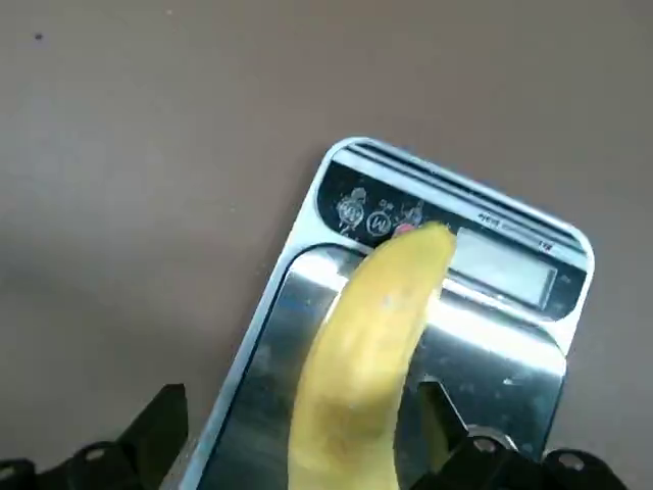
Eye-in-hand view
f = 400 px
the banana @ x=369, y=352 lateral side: right
